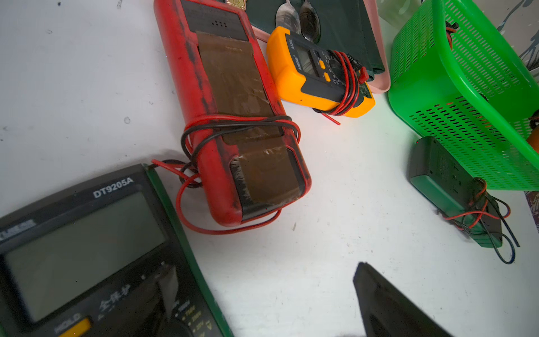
Operator: If the image is cropped to the columns between its left edge and the red face-down multimeter at (x=251, y=167)'s center, is the dark meter at (x=102, y=273)'s center inside the crop?
Robot: yes
Operator: Which is horizontally closer to the right edge of the image, the dark meter at (x=102, y=273) or the red face-down multimeter at (x=251, y=167)?
Robot: the red face-down multimeter
Operator: To get the green basket at (x=442, y=79) out of the picture by the shortest sideways route, do I slide it left or right?
Robot: right
Operator: If you crop this photo from the bottom edge upward, is the dark meter at (x=102, y=273) the last of the two to be cut away, compared with the red face-down multimeter at (x=251, y=167)?
Robot: no
